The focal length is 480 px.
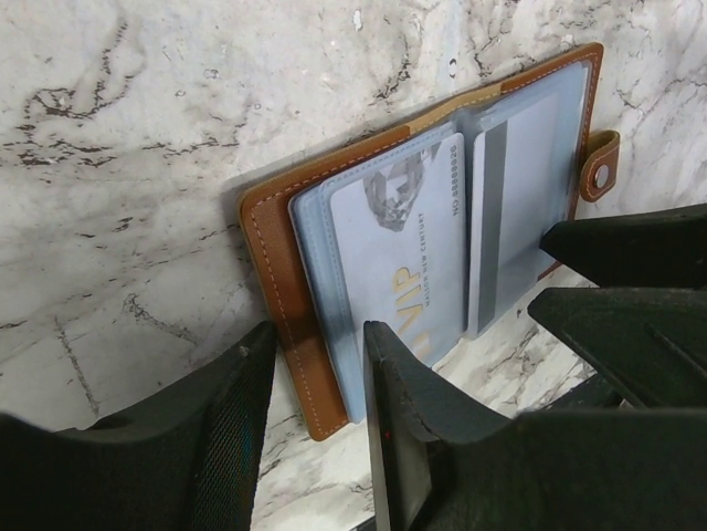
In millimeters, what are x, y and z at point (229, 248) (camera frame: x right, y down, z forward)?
(-34, -5, 131)

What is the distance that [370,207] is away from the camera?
0.141 meters

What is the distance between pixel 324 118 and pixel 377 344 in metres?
0.063

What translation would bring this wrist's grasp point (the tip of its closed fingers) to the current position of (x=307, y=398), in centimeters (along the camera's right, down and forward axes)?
(-0.5, 2.6, 1.7)

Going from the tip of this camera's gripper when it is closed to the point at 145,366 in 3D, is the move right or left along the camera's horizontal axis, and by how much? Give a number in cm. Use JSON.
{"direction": "left", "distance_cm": 4.6}

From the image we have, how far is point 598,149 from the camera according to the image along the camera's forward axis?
0.209 metres

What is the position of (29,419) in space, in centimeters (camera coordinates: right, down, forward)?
(-8.1, 3.8, 11.6)

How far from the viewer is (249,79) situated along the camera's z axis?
0.382 feet

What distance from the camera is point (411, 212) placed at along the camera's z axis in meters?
0.153

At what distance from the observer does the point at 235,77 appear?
0.375 feet

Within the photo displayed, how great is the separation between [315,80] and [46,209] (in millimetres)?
72

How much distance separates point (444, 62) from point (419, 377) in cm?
10.3

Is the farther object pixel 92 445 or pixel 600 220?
pixel 600 220

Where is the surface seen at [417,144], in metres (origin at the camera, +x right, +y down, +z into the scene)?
(0.019, -0.037, 0.146)

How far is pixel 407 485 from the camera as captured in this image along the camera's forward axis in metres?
0.071

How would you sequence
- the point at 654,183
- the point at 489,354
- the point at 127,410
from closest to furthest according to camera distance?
the point at 127,410, the point at 489,354, the point at 654,183

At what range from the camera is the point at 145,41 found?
0.328 feet

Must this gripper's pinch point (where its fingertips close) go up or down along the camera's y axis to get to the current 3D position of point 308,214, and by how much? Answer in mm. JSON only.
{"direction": "up", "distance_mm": 34}

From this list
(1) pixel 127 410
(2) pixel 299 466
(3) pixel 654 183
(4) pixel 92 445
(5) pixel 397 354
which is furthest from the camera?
(3) pixel 654 183

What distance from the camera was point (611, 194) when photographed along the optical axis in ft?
0.830

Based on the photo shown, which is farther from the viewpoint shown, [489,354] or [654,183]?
[654,183]

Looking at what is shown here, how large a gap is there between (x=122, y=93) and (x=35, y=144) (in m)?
0.020

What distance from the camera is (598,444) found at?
0.107 feet

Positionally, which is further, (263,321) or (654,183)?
(654,183)

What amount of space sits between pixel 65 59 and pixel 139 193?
3.1cm

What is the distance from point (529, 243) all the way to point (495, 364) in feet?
0.242

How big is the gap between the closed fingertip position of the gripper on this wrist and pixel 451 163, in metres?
0.069
